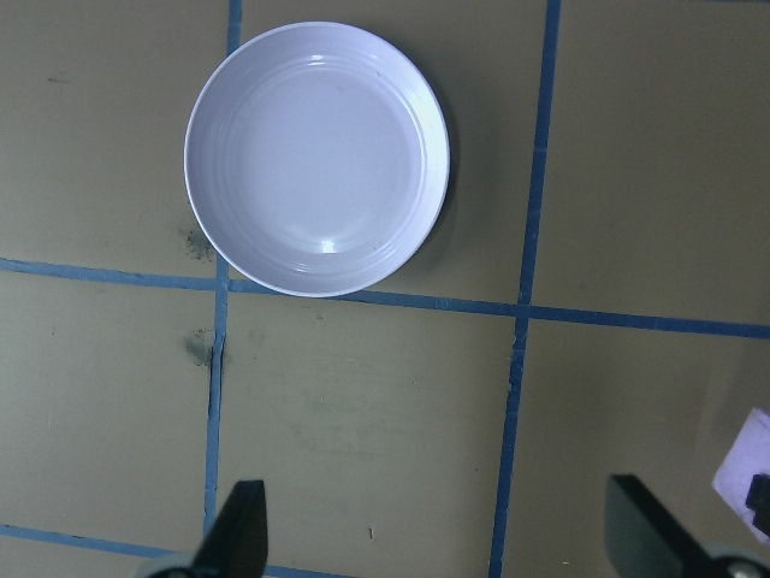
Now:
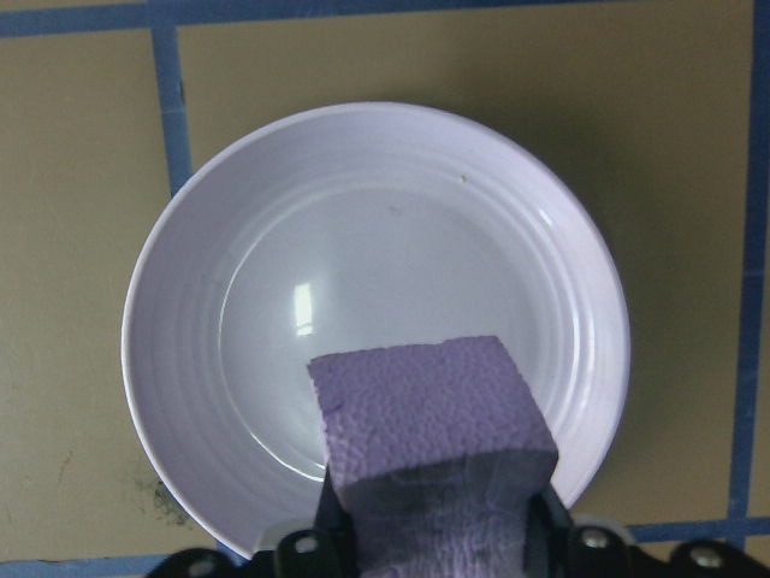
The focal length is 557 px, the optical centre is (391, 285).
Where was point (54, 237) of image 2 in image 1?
[162, 84]
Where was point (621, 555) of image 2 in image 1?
on the gripper
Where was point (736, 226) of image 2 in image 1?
[531, 120]
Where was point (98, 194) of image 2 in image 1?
[188, 63]
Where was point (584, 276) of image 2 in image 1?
[433, 130]
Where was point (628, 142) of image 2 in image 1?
[472, 65]
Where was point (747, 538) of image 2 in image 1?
[529, 319]
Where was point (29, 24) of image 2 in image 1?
out of view
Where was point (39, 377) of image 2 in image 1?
[138, 161]
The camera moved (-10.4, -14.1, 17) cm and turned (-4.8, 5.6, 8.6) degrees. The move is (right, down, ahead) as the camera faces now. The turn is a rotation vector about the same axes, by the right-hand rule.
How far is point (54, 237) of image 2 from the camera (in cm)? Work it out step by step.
Same point in image 1: (162, 84)
Lens distortion: small
With the camera's turn undone = (162, 84) rotated by (4.8, -5.6, -8.6) degrees = (52, 62)
Disparity in y = 62 - 237 = -175 px
Pixels from centre = 62 - 285 = -223 px
Depth = (focal length × move down - pixels from centre × move ahead) / disparity = (557 × (-14.1) - (-223) × 17) / (-175) = (-7853.7 - (-3791)) / (-175) = -4062.7 / (-175) = 23.2 cm
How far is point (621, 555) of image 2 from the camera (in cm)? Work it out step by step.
Same point in image 1: it moves with the camera, so can't triangulate
Depth by eye ≈ 10.6 cm
